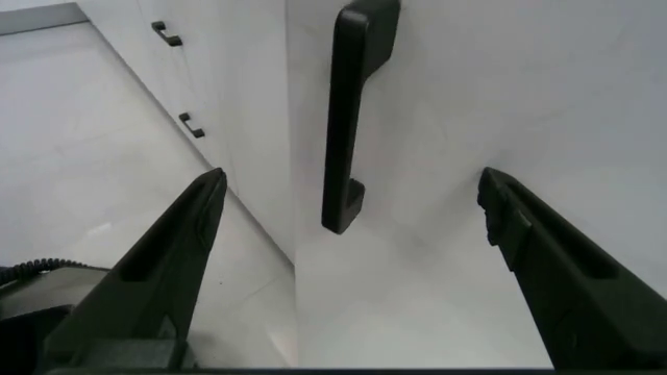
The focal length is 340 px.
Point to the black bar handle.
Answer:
(349, 115)

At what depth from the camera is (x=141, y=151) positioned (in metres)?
1.019

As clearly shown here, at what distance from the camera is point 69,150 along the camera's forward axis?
100.5cm

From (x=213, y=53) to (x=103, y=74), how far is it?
960mm

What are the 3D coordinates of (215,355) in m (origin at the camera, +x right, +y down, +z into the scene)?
(-0.224, 0.329, 0.665)

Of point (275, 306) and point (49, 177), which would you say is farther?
point (49, 177)

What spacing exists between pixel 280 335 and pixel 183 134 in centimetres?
70.9

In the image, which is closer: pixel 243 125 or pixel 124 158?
pixel 243 125

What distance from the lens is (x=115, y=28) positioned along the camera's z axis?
1.066 metres

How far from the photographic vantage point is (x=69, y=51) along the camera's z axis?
4.215 ft

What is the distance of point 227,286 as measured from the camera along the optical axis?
75.9 cm

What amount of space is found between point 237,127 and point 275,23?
27.3 cm

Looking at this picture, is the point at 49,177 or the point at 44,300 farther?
the point at 49,177

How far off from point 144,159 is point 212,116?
1.452ft

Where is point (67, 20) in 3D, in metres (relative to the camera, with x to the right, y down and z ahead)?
(-1.034, -0.666, 1.330)

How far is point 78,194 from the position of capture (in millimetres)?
915

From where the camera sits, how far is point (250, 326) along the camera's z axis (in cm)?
69.9

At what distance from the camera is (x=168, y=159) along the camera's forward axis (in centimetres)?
100.6
